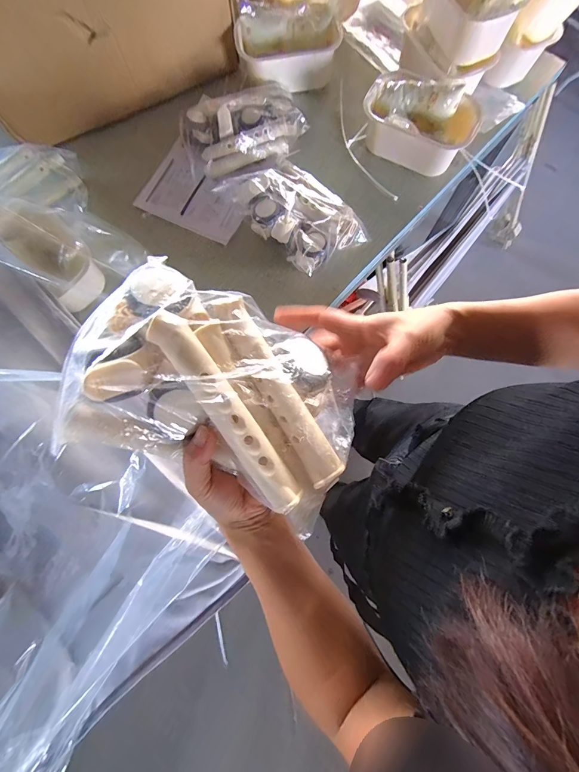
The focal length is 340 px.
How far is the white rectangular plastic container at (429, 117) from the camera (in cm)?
61.7
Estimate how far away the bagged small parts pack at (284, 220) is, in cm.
60.3
